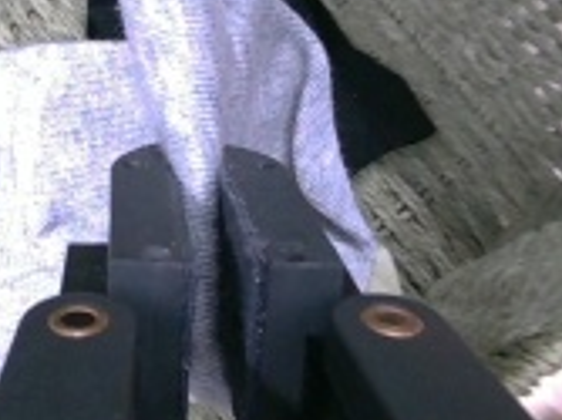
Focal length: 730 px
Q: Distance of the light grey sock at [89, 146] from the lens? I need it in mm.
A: Around 103 mm.
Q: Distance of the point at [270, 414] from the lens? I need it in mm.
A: Around 79 mm.
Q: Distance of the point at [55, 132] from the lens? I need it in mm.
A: Around 102 mm.
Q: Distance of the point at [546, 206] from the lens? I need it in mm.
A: Around 283 mm.
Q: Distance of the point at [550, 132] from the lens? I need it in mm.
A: Around 275 mm.
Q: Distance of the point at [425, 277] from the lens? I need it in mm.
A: Around 295 mm.
